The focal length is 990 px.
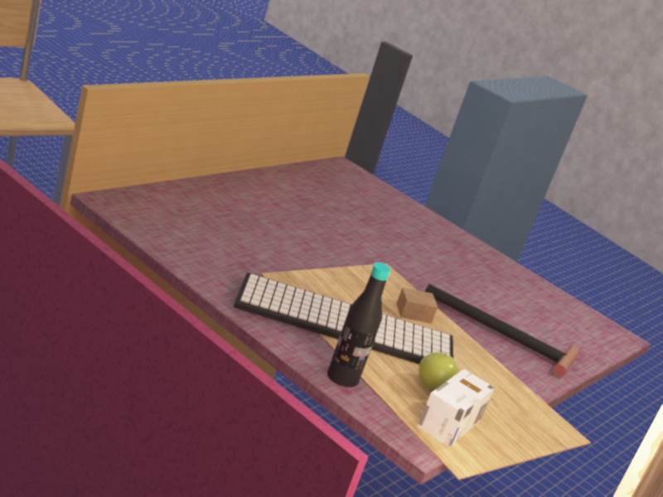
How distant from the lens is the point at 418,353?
1.883 meters

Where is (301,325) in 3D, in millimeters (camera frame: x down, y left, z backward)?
(146, 57, -1869)

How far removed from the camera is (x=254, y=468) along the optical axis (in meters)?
1.486

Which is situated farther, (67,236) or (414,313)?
(414,313)

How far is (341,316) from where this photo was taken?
6.301ft

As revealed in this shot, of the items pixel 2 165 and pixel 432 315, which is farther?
pixel 432 315

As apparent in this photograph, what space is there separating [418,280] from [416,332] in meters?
0.275

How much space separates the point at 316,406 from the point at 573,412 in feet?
3.266

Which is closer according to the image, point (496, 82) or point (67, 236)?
point (67, 236)

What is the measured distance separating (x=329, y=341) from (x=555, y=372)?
0.482 metres

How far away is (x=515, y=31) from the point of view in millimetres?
5488

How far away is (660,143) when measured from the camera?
489.9 cm

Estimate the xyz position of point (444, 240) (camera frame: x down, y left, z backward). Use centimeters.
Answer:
(-1.9, -28.0, -244.8)

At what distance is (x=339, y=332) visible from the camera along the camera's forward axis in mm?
1872

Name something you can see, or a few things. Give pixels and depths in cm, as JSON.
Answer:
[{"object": "bottle", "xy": [359, 330], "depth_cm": 169.5}, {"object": "box", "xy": [455, 407], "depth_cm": 164.3}]

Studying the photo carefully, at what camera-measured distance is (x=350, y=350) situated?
171.3cm

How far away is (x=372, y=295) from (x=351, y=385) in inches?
7.08

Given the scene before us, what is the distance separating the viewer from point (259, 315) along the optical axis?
6.130ft
